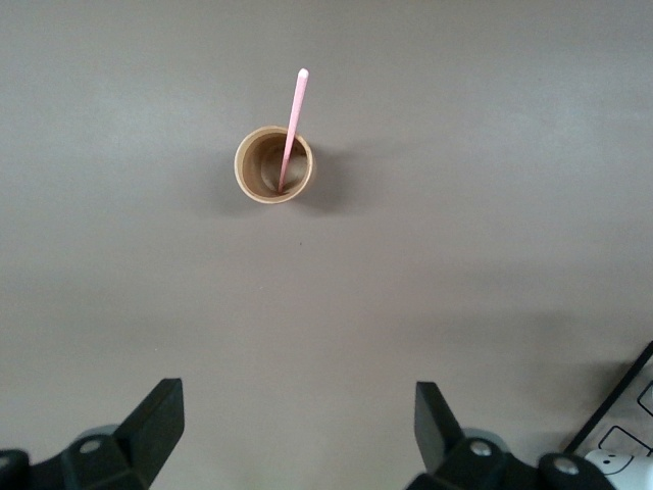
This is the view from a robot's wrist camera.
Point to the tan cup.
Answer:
(272, 166)
